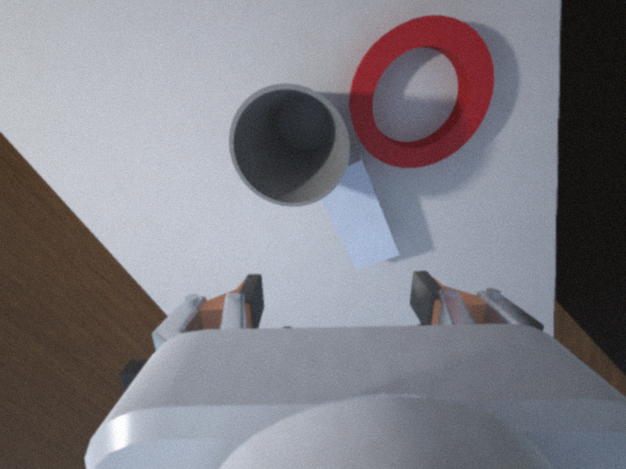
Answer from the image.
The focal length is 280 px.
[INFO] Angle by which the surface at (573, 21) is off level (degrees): 90
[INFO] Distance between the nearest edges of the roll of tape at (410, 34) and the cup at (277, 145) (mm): 13
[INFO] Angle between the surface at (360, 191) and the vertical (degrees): 90
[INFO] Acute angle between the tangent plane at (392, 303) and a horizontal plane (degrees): 0
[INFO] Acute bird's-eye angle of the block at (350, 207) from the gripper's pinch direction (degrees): 65
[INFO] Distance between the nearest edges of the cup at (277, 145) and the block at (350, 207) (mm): 12
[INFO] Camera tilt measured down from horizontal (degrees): 58
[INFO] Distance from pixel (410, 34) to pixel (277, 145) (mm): 133
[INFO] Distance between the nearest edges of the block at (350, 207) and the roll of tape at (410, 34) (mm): 7
